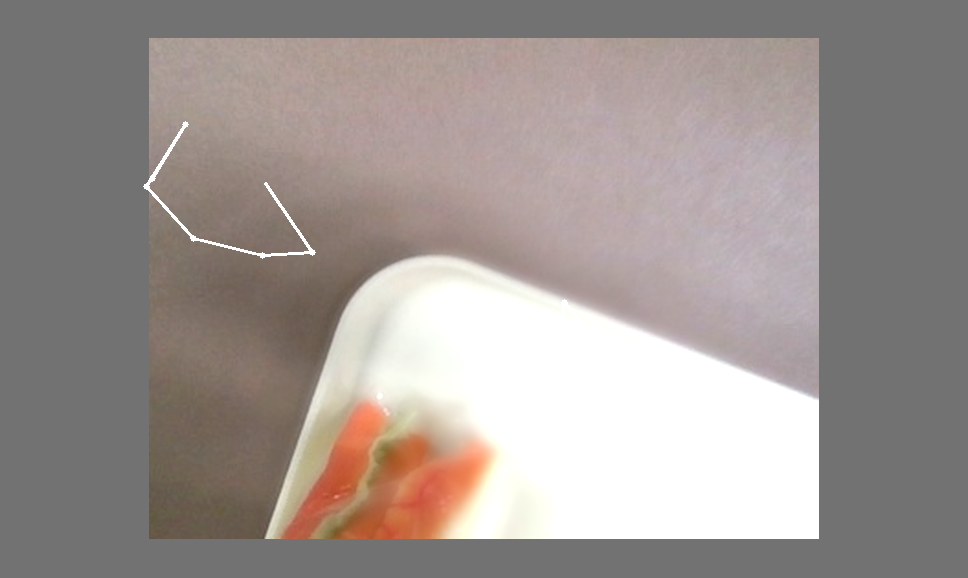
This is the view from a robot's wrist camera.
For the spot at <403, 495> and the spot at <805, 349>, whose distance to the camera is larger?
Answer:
The spot at <805, 349>.
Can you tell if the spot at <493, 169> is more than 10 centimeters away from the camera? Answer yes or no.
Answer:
yes
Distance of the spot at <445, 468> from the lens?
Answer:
Estimated at 22.1 centimeters.
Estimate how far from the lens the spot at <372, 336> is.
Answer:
It's 24.6 centimeters away.
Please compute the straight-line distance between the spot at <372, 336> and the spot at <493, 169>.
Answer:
Just about 7.0 centimeters.
